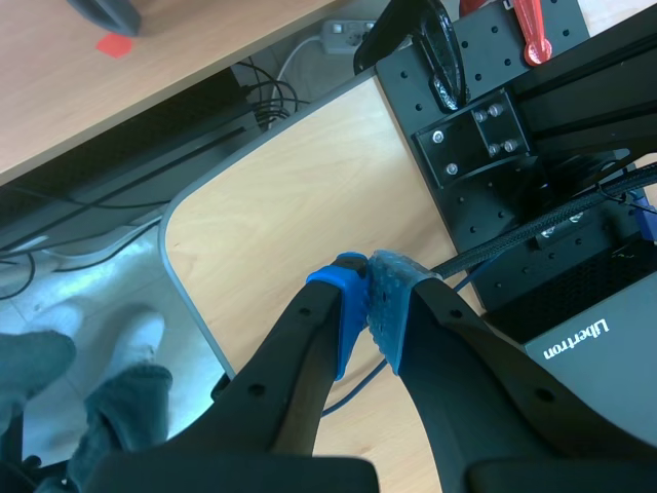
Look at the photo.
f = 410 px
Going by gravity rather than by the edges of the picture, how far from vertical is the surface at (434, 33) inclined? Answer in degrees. 23
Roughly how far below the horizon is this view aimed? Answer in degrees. 80
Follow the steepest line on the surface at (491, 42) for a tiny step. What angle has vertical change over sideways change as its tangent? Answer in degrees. 1
